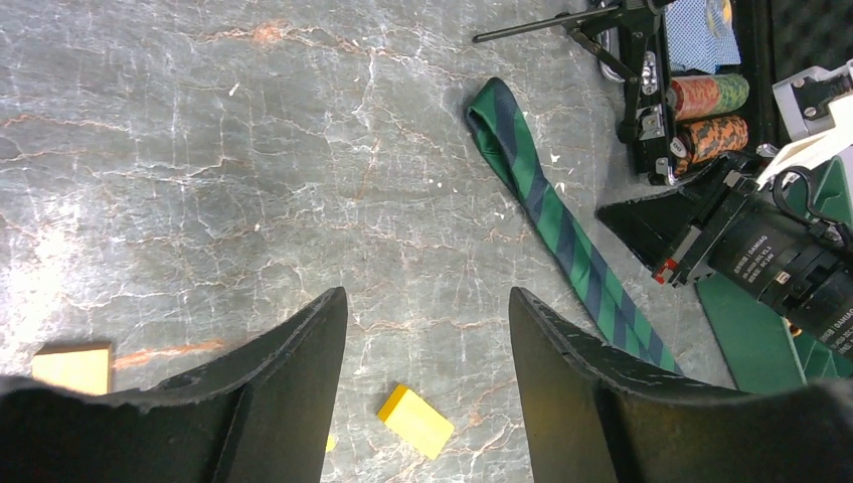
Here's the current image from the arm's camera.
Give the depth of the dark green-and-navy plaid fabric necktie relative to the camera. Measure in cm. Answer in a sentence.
The dark green-and-navy plaid fabric necktie is at a depth of 28.9 centimeters.

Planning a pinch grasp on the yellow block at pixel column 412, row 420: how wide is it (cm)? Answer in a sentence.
The yellow block at pixel column 412, row 420 has a width of 2.5 centimeters.

